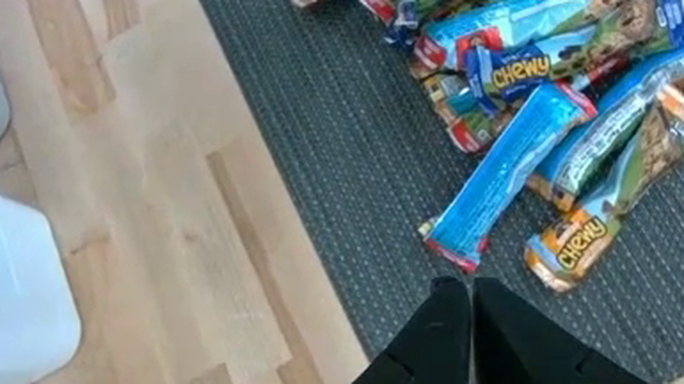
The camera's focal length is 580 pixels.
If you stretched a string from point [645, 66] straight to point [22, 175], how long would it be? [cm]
45.4 cm

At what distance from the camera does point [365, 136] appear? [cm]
39.2 cm

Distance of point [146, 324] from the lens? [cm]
41.6 cm

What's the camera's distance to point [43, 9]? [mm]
514 mm

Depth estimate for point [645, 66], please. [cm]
31.9 cm

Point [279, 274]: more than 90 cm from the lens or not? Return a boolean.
false

